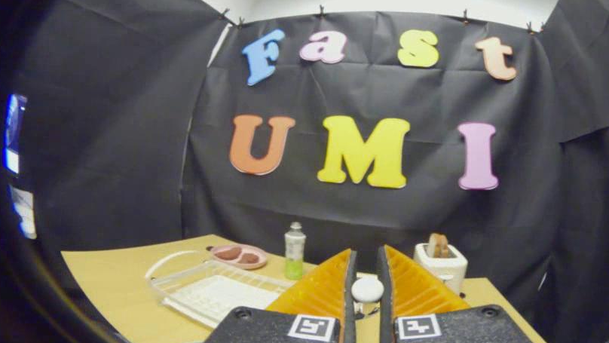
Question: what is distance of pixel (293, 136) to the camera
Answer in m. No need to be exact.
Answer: roughly 1.03 m

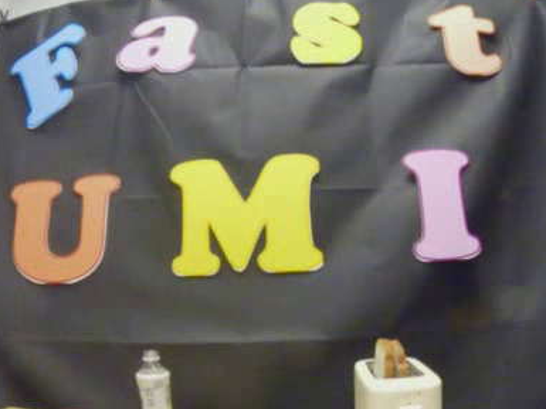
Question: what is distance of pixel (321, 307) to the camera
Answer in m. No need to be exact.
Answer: roughly 0.98 m

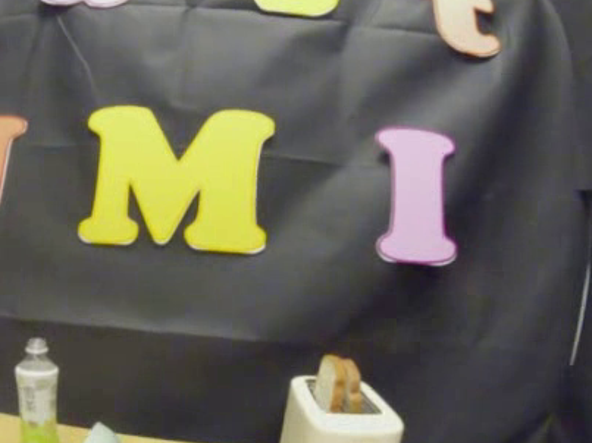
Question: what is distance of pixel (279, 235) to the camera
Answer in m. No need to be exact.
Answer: roughly 0.87 m

